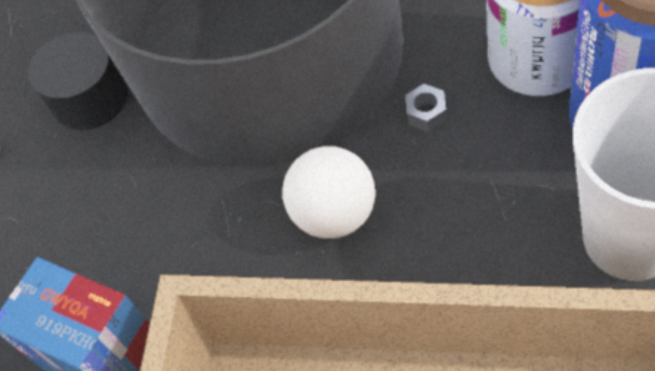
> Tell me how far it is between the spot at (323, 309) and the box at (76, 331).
0.134 m
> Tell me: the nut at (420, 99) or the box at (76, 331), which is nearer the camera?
The box
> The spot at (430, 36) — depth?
0.688 m
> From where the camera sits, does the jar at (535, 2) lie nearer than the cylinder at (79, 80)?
Yes
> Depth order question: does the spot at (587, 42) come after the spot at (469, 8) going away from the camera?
No
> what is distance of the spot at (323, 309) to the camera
0.526 m
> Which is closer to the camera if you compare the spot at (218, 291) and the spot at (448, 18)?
The spot at (218, 291)
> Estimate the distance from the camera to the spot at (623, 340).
0.518 m
